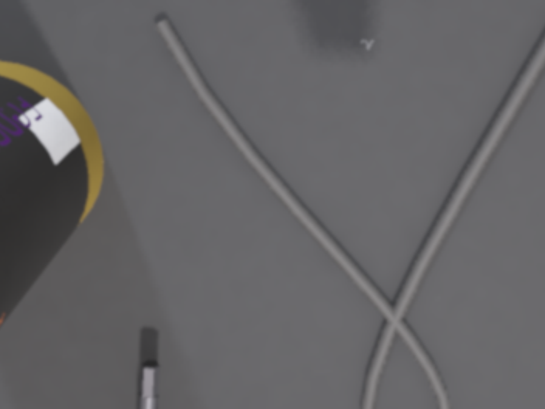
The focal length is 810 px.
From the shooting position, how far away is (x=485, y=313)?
24.0 cm

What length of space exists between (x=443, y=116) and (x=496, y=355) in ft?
0.253

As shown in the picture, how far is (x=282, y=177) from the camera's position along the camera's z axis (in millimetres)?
230

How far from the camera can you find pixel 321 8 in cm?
21.3

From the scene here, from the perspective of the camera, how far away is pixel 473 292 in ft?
0.782

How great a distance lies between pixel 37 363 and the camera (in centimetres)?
25.5

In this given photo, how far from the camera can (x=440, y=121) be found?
221 millimetres

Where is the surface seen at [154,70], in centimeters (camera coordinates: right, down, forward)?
(-3.2, -3.6, 22.1)

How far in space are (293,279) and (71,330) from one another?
0.230 ft

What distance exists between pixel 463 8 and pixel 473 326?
3.70 inches

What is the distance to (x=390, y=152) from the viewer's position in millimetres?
225

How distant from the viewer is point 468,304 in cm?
24.0

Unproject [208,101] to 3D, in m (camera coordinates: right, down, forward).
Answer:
(-0.017, -0.028, 0.219)

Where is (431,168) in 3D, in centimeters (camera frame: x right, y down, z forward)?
(4.5, -1.0, 22.6)

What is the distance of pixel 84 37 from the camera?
0.219 m
